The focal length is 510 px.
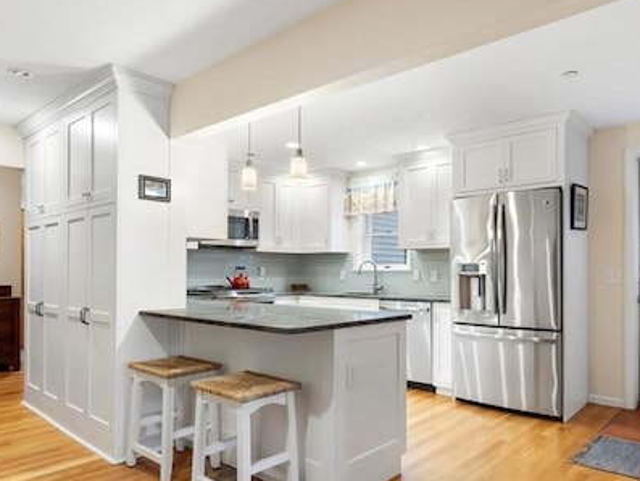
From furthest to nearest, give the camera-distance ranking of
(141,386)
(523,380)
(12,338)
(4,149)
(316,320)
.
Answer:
(12,338) → (4,149) → (523,380) → (141,386) → (316,320)

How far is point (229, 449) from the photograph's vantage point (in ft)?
9.52

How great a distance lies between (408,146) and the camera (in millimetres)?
4910

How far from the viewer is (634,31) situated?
251 cm

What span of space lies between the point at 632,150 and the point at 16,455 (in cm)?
493

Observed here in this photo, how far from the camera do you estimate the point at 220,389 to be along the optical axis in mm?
2411

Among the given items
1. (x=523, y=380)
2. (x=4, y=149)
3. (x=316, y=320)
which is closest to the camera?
(x=316, y=320)

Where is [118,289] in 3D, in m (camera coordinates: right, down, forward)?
(-1.21, 0.31, 3.19)

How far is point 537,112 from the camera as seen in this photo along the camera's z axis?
12.4ft

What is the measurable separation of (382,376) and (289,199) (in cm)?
382

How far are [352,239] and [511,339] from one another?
270 centimetres

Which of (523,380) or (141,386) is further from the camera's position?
(523,380)

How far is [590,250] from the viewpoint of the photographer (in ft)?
14.0

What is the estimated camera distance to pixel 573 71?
3017mm

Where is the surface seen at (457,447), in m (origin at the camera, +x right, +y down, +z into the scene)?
(0.89, 1.35, 3.21)

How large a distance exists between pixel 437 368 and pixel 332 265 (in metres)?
2.24

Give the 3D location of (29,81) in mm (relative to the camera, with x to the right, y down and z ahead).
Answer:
(-1880, -1023, 3558)

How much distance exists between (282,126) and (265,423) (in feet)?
8.25

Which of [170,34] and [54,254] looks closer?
[170,34]

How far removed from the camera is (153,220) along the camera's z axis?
3387mm

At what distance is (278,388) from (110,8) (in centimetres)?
196

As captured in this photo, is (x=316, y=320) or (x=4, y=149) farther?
(x=4, y=149)

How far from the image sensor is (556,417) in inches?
146
